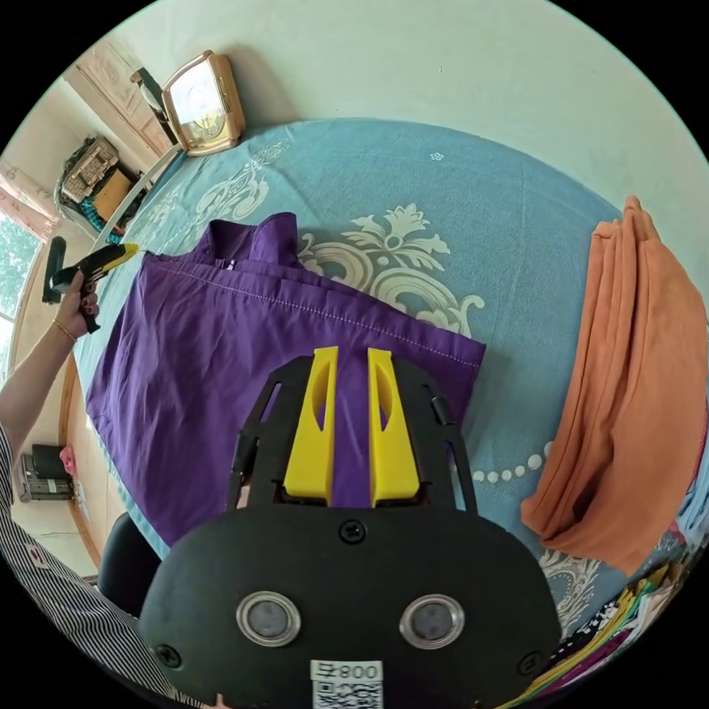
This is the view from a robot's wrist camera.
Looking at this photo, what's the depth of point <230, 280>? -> 27.5 cm.
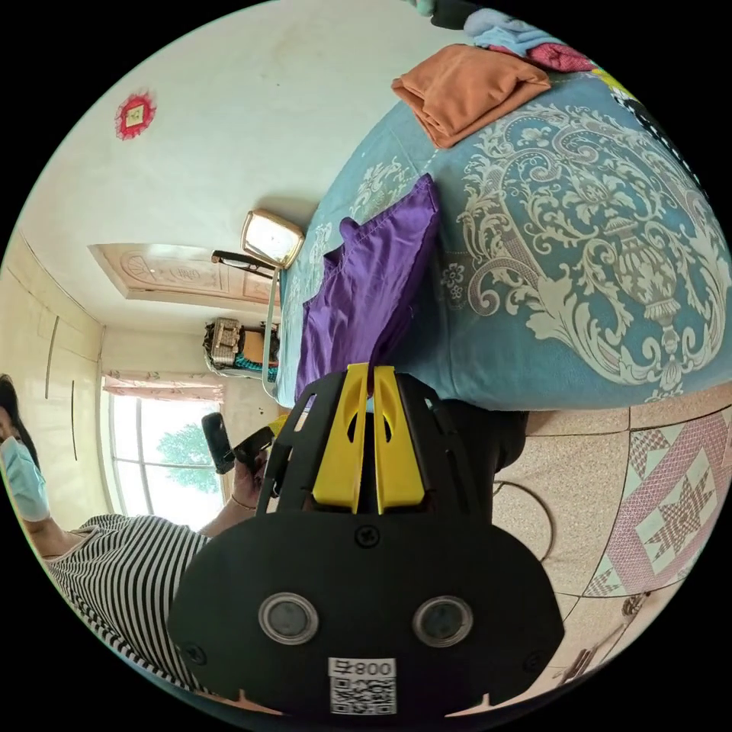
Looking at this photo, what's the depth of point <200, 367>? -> 278.7 cm.
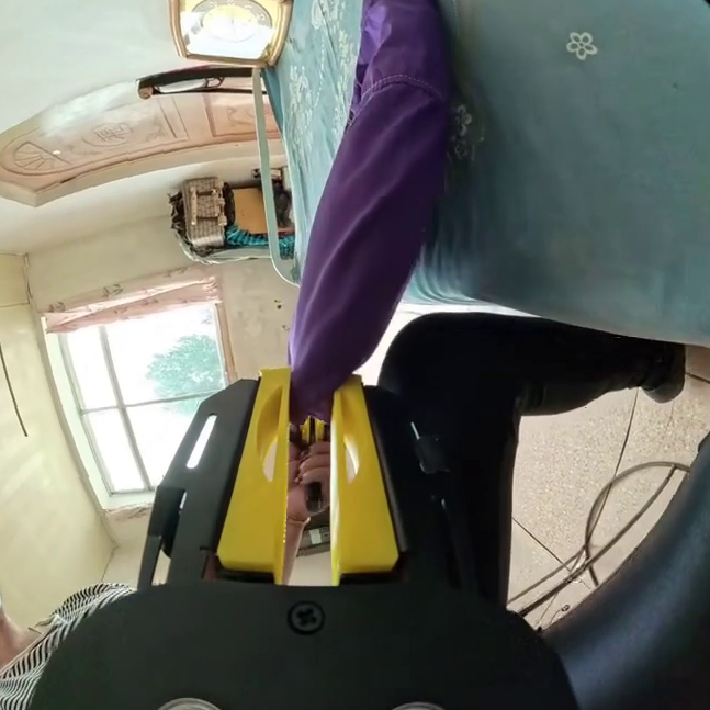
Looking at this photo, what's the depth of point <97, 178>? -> 161.5 cm.
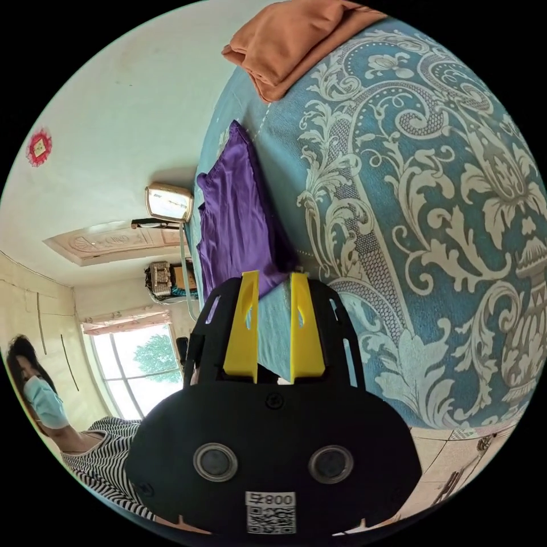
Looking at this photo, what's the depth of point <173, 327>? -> 296.4 cm.
